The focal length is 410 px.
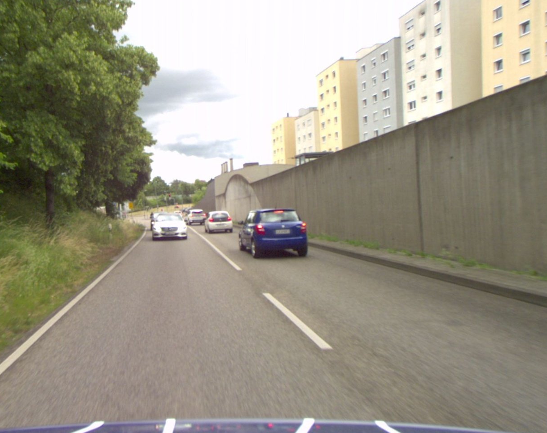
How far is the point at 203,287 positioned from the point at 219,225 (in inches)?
688

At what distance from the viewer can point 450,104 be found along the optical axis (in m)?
54.3

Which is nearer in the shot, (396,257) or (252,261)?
(396,257)

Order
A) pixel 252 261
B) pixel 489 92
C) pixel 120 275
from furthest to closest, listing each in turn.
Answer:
pixel 489 92 → pixel 252 261 → pixel 120 275

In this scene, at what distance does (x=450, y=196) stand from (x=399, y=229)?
2.31 metres

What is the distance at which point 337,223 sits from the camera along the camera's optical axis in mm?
16404

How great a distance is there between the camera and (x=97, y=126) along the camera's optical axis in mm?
12090

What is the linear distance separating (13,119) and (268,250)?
821cm

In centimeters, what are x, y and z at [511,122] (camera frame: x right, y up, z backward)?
(396, 164, -848)

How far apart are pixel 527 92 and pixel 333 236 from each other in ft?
30.9

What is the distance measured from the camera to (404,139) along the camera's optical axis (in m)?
11.8

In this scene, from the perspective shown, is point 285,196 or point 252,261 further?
point 285,196

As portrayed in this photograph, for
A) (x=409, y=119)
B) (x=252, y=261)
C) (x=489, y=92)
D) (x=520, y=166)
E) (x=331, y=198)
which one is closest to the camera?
(x=520, y=166)

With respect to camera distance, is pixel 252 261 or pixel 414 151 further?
pixel 252 261

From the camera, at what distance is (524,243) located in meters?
8.43

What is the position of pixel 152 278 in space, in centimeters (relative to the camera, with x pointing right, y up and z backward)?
(-310, -155, -988)

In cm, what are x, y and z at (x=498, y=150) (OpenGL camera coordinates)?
(391, 121, -881)

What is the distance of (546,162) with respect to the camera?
790 centimetres

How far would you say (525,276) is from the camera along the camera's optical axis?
849cm

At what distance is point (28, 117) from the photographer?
10394mm

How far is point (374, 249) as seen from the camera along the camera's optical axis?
13.2 meters

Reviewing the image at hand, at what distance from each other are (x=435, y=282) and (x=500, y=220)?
1.58 meters

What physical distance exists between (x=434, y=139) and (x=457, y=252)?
2.60m
